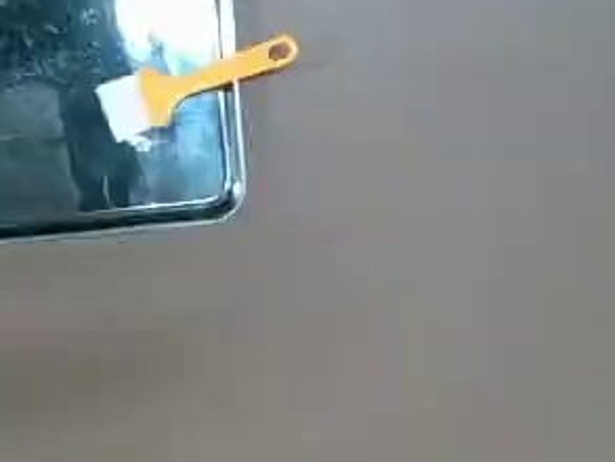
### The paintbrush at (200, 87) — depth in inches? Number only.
22.6

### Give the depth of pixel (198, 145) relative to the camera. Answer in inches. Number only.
23.5

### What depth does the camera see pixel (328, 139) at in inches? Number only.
24.2

